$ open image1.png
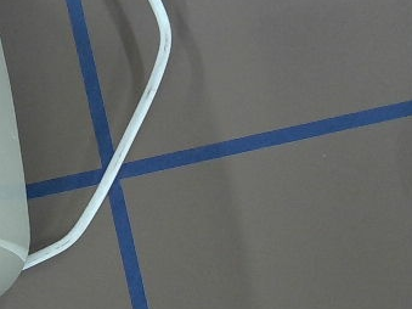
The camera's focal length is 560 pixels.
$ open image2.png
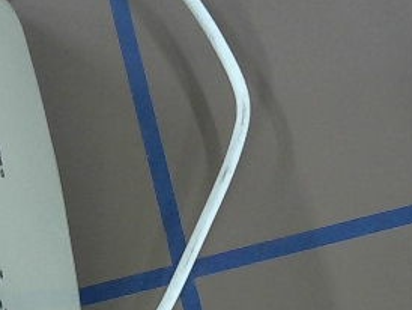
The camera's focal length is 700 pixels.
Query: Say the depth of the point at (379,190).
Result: ~386 mm
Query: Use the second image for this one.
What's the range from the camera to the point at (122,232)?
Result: ~388 mm
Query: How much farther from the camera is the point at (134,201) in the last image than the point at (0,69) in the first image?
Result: 64 mm
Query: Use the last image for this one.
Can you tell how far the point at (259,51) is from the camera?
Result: ~404 mm
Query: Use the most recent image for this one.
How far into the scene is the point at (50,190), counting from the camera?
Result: ~352 mm
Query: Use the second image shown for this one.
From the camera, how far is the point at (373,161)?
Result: ~389 mm
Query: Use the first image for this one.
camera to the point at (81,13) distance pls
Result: ~381 mm
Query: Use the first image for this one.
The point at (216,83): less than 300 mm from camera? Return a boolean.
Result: False
